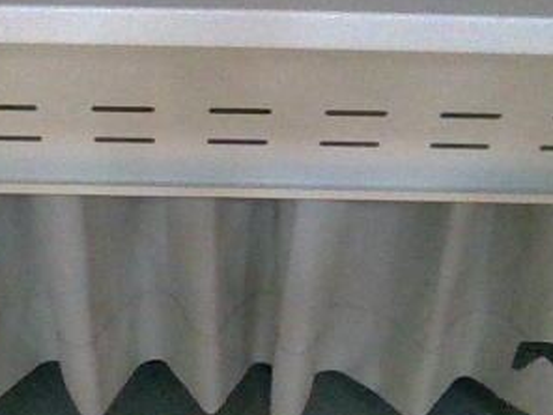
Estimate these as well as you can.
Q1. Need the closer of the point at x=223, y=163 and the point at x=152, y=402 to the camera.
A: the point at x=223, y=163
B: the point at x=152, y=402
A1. A

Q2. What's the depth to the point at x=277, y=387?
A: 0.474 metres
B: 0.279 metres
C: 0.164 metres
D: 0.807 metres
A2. D

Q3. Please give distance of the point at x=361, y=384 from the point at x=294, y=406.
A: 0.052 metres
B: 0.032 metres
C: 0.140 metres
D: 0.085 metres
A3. D

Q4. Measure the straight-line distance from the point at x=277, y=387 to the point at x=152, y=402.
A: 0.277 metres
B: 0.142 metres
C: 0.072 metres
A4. B

